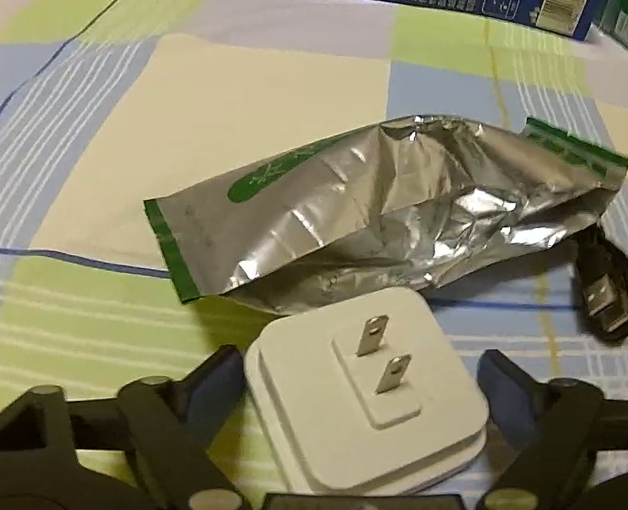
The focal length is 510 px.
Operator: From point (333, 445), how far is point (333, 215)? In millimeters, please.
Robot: 73 mm
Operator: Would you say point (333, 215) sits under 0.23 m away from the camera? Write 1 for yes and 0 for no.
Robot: 1
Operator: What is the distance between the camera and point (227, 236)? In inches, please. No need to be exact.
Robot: 6 in
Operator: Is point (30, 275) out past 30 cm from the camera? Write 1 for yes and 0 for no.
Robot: 0
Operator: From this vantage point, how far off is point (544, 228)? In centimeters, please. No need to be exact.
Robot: 19 cm
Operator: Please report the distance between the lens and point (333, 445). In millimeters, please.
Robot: 127 mm
